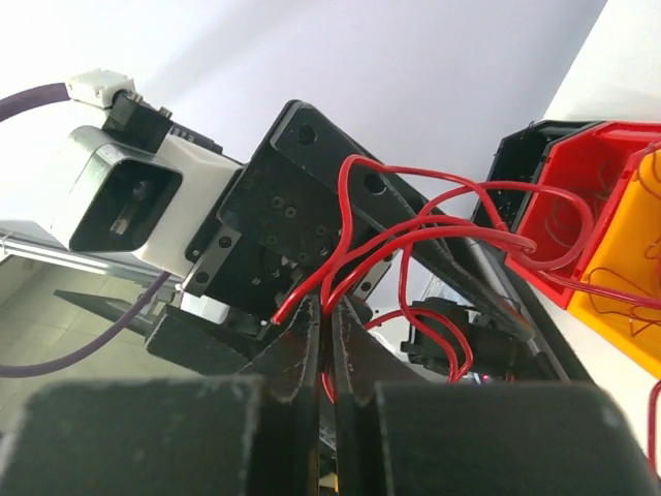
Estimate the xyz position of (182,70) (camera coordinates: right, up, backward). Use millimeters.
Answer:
(-235, 287, -628)

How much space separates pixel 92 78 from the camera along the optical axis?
0.472ft

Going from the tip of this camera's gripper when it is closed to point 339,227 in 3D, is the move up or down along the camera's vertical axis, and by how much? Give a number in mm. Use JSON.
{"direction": "up", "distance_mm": 30}

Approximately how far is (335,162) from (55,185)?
0.102m

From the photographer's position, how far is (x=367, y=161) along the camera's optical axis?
6.25 inches

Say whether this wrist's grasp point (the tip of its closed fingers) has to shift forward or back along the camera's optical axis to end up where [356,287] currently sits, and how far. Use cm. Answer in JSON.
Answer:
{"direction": "forward", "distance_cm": 6.2}

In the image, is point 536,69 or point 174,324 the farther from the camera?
point 536,69

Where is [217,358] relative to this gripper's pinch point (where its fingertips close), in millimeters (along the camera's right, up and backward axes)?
(-47, -27, -22)

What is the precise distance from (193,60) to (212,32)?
5.2cm

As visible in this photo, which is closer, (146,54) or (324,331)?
(324,331)

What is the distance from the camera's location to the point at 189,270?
0.613ft

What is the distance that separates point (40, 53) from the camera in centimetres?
61.4

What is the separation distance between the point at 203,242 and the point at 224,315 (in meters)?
0.036

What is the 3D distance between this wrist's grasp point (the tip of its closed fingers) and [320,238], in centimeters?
4.6

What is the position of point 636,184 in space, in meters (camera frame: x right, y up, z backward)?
(0.241, 0.055, -0.315)

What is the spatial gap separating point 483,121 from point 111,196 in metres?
0.657

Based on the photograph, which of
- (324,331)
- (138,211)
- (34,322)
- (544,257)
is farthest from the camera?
(34,322)

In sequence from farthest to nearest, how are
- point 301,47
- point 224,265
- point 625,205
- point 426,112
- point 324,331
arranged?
point 426,112 → point 301,47 → point 625,205 → point 224,265 → point 324,331

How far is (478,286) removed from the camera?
0.160 meters

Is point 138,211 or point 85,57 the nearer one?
point 138,211

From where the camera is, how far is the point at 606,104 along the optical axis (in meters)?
0.478

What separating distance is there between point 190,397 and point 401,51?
678 mm

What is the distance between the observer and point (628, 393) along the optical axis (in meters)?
0.360

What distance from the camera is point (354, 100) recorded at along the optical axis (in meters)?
0.655

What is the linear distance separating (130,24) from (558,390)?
0.735 m

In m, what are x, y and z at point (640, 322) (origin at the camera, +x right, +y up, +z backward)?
(0.242, -0.054, -0.313)

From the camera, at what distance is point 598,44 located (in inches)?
20.44
